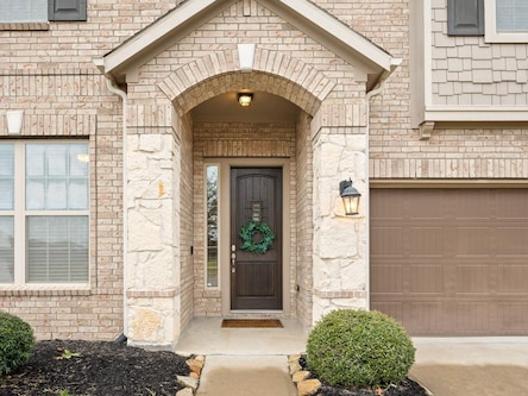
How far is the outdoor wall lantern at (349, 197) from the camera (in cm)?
388.5
